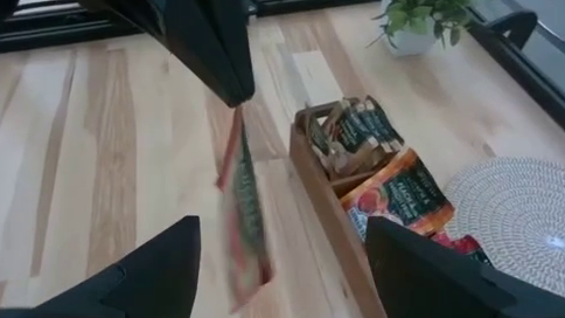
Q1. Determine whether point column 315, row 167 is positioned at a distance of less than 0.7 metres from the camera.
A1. yes

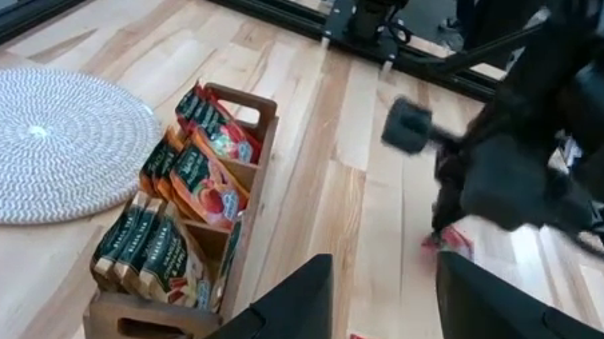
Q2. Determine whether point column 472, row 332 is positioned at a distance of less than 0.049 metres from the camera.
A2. no

